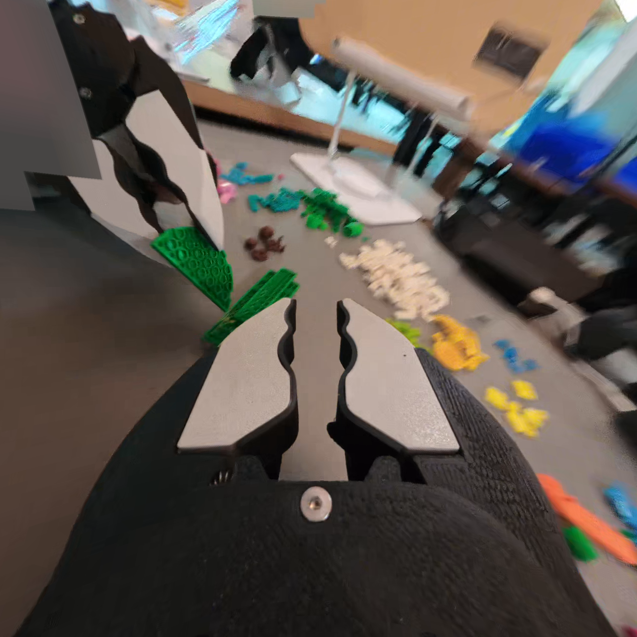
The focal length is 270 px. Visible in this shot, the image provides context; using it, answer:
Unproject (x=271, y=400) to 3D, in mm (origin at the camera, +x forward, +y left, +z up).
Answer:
(75, 13, -23)

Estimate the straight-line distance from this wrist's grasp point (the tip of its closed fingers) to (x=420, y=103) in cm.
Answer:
40.1

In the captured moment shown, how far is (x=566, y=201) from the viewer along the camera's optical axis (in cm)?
117.5

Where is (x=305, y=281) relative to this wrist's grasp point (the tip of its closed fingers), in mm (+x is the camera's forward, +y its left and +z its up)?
(127, 12, 30)

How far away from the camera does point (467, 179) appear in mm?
2643

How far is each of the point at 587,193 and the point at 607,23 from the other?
3.094 meters

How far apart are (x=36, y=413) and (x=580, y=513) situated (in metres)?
0.340

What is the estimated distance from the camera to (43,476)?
0.122m

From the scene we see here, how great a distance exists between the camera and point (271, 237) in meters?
0.301

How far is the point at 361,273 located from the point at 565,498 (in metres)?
0.251

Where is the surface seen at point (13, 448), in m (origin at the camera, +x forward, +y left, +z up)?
(0.125, 0.142, -0.061)

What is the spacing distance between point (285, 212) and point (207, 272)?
22.3cm

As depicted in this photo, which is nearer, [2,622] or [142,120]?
[2,622]

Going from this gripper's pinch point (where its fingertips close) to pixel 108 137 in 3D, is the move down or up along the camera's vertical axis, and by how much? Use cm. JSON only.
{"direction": "up", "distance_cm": 10.5}

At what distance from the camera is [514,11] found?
31.7 centimetres

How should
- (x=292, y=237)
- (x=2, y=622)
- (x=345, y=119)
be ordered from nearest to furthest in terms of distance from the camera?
1. (x=2, y=622)
2. (x=292, y=237)
3. (x=345, y=119)

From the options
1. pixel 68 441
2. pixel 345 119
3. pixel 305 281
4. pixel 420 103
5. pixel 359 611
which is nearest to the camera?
pixel 359 611

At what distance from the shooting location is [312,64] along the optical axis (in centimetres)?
214.6

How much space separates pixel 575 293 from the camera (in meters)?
0.402

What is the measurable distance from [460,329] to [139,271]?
30.8cm

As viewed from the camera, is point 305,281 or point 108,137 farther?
point 305,281

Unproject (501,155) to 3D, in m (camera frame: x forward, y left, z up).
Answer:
(1.420, -0.970, 0.868)

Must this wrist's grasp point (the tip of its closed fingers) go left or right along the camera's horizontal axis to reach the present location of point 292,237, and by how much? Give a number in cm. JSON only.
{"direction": "left", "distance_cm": 3.0}

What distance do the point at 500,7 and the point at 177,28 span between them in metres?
0.547

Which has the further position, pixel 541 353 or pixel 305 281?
pixel 541 353

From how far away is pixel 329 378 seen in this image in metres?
0.205

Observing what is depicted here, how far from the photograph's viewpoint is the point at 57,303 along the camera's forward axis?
176 mm
